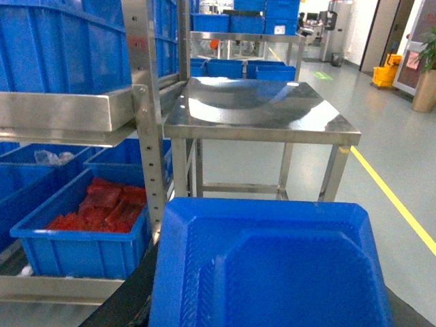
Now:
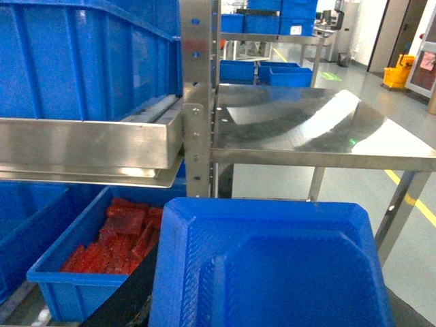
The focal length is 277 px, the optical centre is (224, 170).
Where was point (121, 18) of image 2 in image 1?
[75, 16]
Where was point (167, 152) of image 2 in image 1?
[111, 118]
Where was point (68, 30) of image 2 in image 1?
[30, 24]
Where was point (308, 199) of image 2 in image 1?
[279, 184]
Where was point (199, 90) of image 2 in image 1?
[144, 73]
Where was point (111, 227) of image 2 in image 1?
[89, 201]
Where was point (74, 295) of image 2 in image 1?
[50, 249]
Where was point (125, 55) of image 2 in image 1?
[82, 46]
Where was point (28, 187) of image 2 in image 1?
[17, 168]
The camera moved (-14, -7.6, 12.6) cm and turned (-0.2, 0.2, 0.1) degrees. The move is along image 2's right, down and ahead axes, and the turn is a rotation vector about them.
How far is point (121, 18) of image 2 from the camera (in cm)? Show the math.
In image 1: (75, 16)
Lens distortion: small
Without the rotation = (75, 16) rotated by (0.2, -0.2, -0.1) degrees = (73, 15)
Disparity in x = 73 − 121 = -48 px
Pixels from centre = 73 − 224 = -151 px
Depth = (focal length × move right − pixels from centre × move ahead) ÷ disparity = (277 × (-14) − (-151) × 12.6) ÷ (-48) = (-3878 − (-1902.6)) ÷ (-48) = -1975.4 ÷ (-48) = 41.2 cm
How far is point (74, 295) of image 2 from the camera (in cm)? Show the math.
In image 1: (50, 249)
Lens distortion: small
Without the rotation = (50, 249) rotated by (0.2, -0.2, -0.1) degrees = (49, 248)
Disparity in y = 248 − 295 = -47 px
Pixels from centre = 248 − 170 = 78 px
Depth = (focal length × move down − pixels from centre × move ahead) ÷ disparity = (277 × (-7.6) − 78 × 12.6) ÷ (-47) = (-2105.2 − 982.8) ÷ (-47) = -3088 ÷ (-47) = 65.7 cm
